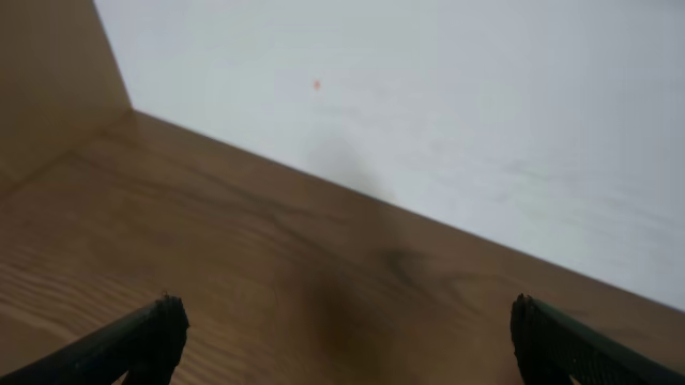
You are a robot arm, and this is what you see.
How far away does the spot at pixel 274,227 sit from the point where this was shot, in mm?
507mm
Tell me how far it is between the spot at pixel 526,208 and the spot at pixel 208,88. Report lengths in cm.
50cm
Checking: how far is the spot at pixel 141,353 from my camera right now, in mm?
77mm
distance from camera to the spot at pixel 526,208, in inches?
19in
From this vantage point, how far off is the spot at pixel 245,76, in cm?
50cm
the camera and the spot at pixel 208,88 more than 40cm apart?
Yes
